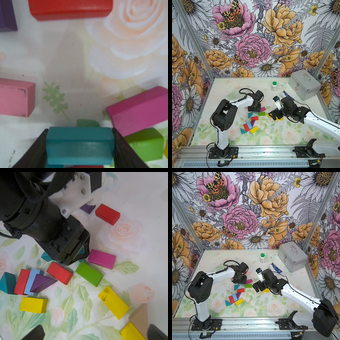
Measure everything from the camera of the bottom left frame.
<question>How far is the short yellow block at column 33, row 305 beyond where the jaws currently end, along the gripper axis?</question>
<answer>I'd say 119 mm.</answer>
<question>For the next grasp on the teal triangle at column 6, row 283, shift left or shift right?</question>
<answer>Left for the teal triangle at column 6, row 283.</answer>
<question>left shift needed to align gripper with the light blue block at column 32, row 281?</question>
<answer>yep</answer>
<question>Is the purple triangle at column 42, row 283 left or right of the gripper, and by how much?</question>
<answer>122 mm left or so.</answer>
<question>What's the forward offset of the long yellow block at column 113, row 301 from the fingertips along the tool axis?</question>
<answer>About 98 mm, forward only.</answer>
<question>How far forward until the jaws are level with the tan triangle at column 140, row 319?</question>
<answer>65 mm along the approach axis.</answer>
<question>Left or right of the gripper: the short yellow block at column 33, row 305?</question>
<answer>left</answer>
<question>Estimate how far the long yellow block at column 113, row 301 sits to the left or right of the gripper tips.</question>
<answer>My estimate is 36 mm right.</answer>
